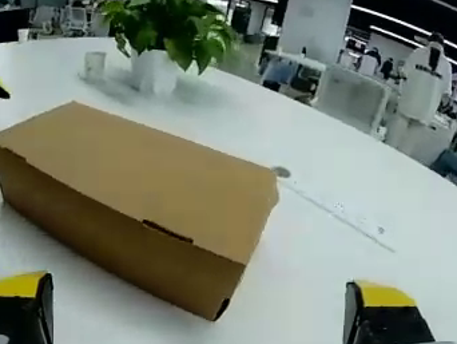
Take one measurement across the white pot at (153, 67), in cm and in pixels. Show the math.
True size ≈ 12.8 cm
Edges: (132, 72), (178, 72)
Apparent size = 178 - 132 = 46 px
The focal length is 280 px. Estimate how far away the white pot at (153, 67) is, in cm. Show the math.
Distance from the camera = focal length × true size / apparent size = 280 × 12.8 / 46 = 77.9 cm
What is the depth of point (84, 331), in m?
0.187
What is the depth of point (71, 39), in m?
1.531
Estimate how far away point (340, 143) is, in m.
0.722
